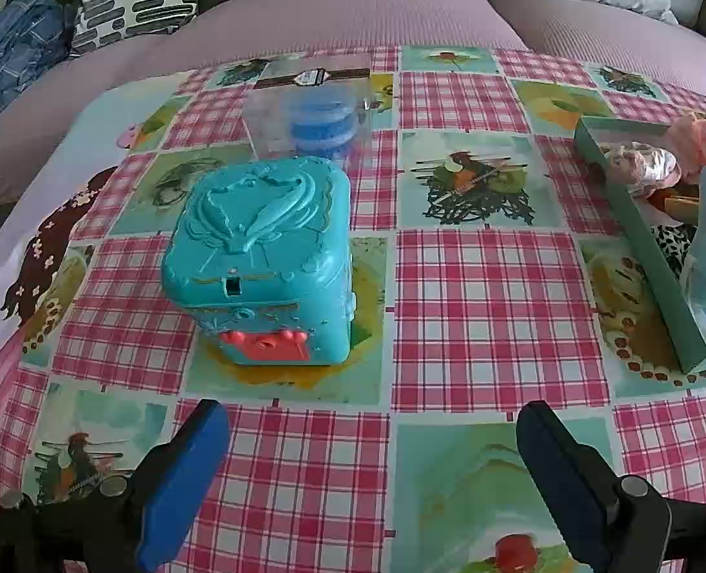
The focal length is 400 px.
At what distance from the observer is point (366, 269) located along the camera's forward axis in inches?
9.78

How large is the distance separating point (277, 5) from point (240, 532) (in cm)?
85.7

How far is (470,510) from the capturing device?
0.157 metres

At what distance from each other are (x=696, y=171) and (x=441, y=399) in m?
0.287

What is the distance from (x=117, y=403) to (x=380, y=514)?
0.172m

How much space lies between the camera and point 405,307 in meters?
0.230

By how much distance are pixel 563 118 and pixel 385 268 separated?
0.258 metres

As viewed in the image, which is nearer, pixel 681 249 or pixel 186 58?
pixel 681 249

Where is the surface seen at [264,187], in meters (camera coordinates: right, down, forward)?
(-0.039, -0.044, 0.169)

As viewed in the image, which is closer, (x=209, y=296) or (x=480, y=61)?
(x=209, y=296)

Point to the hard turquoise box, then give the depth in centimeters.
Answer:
[263,254], 15.0 centimeters

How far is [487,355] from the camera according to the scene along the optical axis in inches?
8.10

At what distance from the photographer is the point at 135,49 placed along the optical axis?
2.332 ft

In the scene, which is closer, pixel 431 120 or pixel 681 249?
pixel 681 249

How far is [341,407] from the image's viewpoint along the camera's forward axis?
0.199m

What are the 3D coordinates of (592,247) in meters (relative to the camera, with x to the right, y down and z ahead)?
(0.165, -0.028, 0.238)

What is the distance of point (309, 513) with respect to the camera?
16.5 cm

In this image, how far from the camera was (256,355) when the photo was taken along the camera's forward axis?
0.643ft

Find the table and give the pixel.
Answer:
[456, 306]
